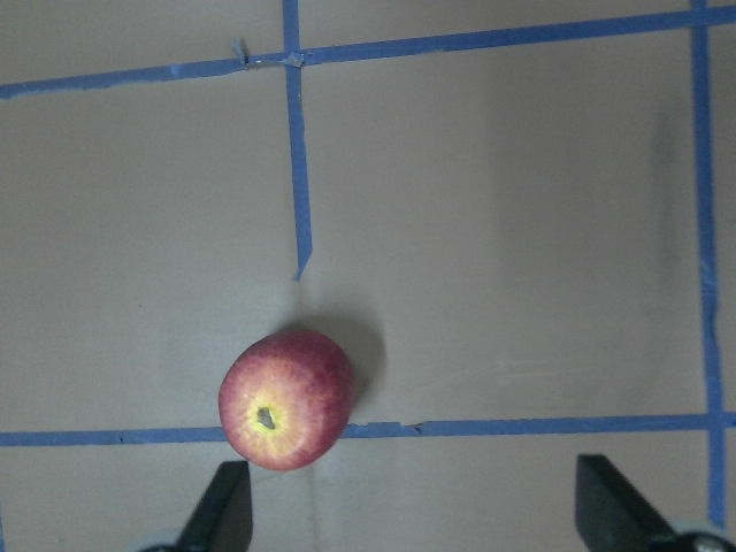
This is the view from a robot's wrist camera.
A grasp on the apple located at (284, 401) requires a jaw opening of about 8.2 cm.
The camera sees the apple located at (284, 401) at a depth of 29.0 cm.
